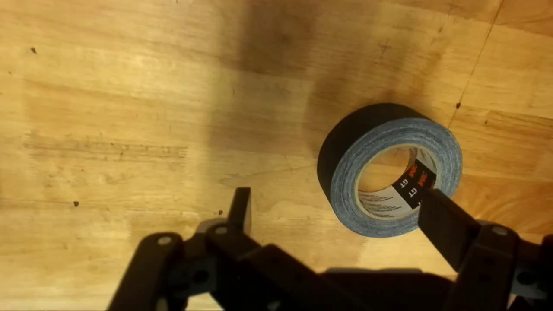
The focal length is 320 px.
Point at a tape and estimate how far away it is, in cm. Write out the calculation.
Location: (385, 126)
Edge pixels: (336, 214), (434, 122)
Apparent size = √((434 - 336)² + (214 - 122)²) = 134 px
Real size ≈ 11.9 cm
Distance from the camera = focal length × real size / apparent size = 320 × 11.9 / 134 = 28.4 cm
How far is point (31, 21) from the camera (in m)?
0.24
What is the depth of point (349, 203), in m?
0.30
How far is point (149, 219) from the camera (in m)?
0.33
